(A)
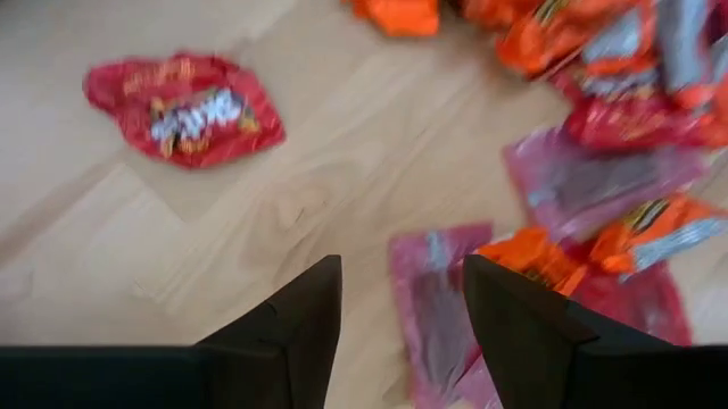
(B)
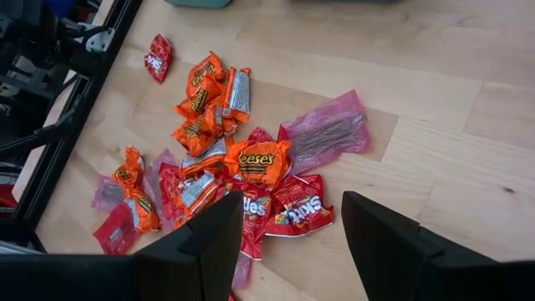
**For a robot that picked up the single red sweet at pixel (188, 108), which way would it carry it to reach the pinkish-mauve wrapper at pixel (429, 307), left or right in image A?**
right

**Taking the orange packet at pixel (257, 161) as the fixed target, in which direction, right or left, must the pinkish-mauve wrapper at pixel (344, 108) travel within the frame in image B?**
left

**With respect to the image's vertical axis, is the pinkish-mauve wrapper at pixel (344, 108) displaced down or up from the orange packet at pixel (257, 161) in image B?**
up

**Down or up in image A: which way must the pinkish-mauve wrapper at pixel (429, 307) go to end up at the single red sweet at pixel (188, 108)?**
up

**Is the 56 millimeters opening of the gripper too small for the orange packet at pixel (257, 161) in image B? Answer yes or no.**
no

